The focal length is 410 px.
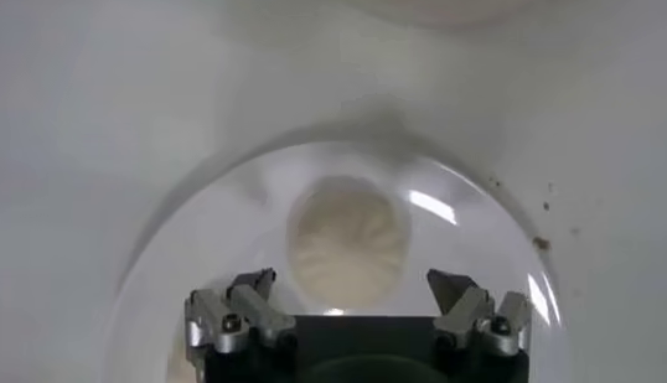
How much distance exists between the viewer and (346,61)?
31.1 centimetres

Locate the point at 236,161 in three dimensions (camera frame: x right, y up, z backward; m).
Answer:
(-0.071, 0.022, -0.295)

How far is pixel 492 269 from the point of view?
304 millimetres

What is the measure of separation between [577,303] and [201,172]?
30.7cm

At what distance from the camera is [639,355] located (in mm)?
325

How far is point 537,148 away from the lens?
0.33m

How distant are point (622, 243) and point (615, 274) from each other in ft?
0.09

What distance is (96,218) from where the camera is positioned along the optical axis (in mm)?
280

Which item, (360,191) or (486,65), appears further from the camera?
(486,65)

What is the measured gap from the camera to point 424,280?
303 millimetres

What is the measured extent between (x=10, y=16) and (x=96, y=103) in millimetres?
85

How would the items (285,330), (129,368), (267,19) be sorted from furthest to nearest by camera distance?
(267,19) → (129,368) → (285,330)

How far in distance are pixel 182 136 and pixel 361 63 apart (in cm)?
14.5

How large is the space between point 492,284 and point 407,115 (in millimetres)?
143

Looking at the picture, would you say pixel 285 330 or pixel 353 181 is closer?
pixel 285 330

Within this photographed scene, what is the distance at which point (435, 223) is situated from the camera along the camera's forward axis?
302mm

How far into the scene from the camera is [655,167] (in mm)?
339

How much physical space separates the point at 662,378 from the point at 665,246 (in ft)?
0.34

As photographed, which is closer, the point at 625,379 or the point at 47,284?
the point at 47,284

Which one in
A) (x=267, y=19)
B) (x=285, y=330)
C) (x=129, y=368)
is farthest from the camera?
(x=267, y=19)

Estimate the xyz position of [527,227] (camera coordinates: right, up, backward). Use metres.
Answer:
(0.154, -0.028, -0.321)

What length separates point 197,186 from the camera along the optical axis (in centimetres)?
29.0

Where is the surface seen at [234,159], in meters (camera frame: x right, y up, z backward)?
(-0.072, 0.024, -0.295)
